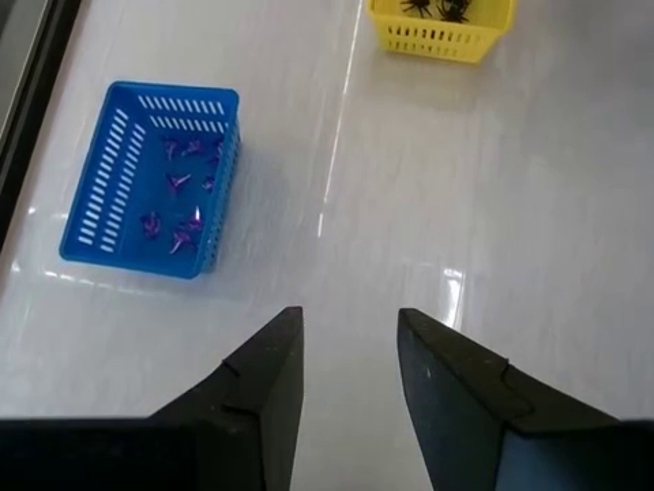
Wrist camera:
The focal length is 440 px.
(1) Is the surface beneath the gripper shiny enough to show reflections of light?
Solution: Yes, it is.
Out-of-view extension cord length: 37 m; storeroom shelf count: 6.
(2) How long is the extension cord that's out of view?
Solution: The extension cord is 37 m long.
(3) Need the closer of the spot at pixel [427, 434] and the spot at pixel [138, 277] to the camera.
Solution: The spot at pixel [427, 434].
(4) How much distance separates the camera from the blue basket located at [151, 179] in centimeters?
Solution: 39.2 centimeters.
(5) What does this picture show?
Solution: A robot gripper's two dark fingers point over a shiny pale surface holding a blue basket of small purple items and a yellow basket with black spider-like objects.
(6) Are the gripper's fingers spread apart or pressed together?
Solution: The gripper's fingers are spread apart.
